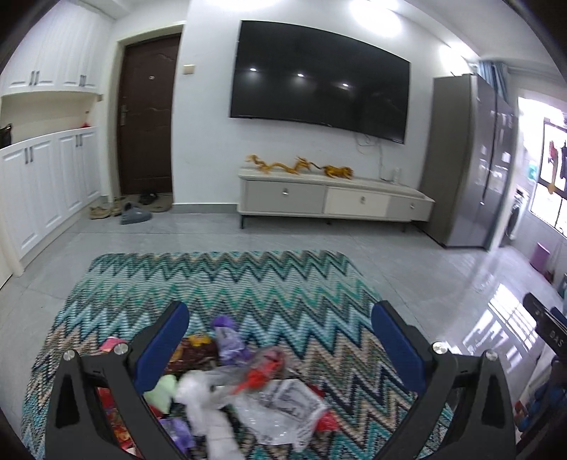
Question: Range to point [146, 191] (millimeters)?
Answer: About 2141 millimeters

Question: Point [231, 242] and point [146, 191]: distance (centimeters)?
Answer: About 152.9 centimeters

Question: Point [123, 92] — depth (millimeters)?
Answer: About 1556 millimeters

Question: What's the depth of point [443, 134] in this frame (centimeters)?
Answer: About 149.4 centimeters

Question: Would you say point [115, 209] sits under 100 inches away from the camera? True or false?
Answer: True

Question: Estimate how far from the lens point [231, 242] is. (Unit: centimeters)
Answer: About 142.5 centimeters

